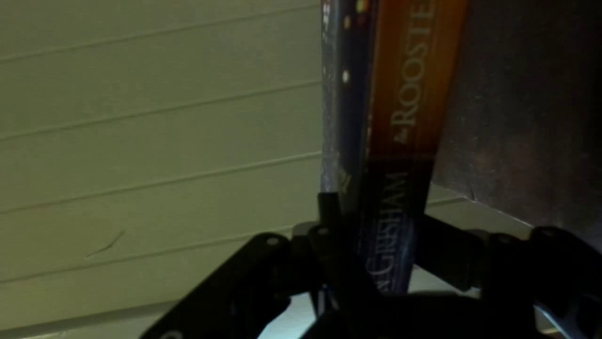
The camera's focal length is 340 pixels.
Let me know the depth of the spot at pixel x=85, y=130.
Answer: 36.2 centimetres
